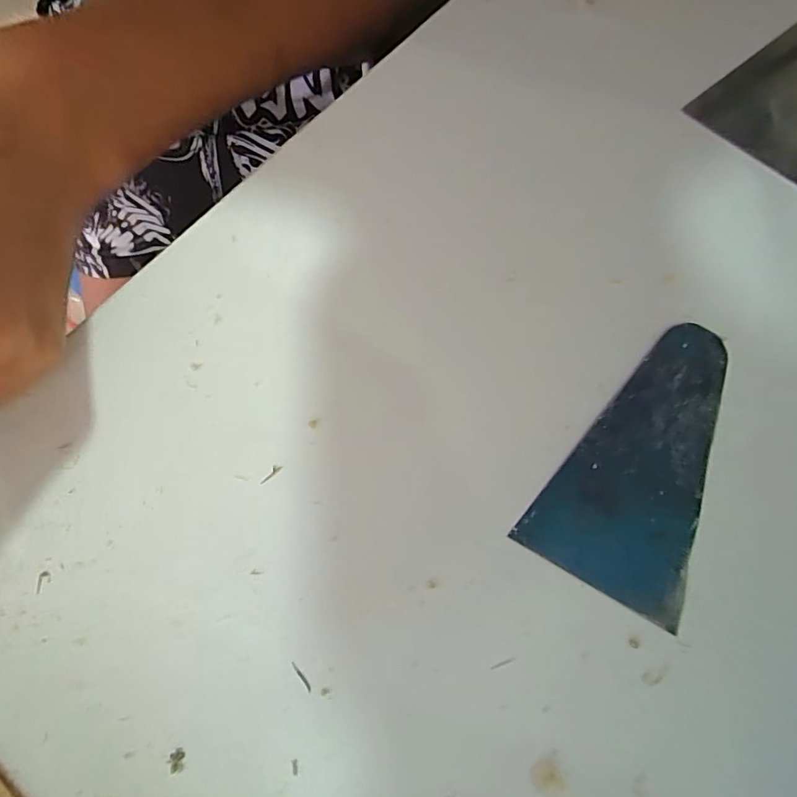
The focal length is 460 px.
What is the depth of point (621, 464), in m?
0.145
